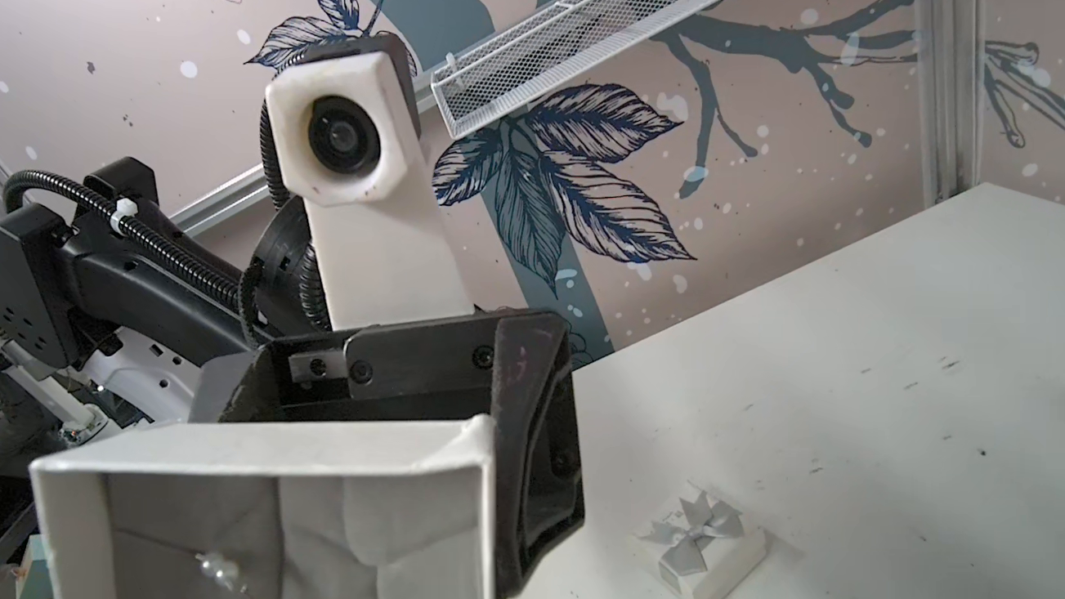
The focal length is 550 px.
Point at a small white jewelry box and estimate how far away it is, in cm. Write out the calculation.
Location: (706, 543)
Edge pixels: (662, 583), (737, 506)
Apparent span = √((737 − 662)² + (583 − 506)²) = 107 px
Actual span ≈ 7.9 cm
Depth = focal length × actual span / apparent span = 550 × 7.9 / 107 = 40.6 cm
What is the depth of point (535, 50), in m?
0.570
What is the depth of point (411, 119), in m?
0.156
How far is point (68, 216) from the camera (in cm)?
31.4
